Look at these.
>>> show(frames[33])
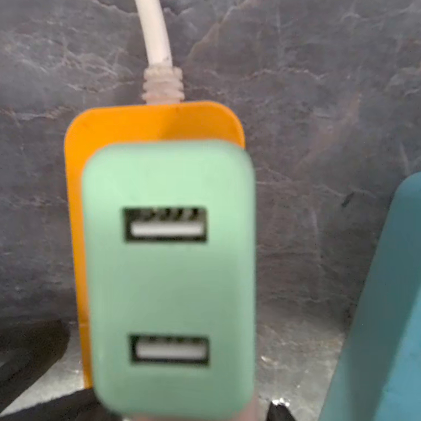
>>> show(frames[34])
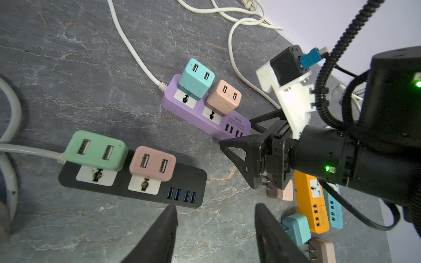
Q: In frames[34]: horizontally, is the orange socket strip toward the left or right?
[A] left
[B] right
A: B
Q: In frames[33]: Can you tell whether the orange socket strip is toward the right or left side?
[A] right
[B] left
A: B
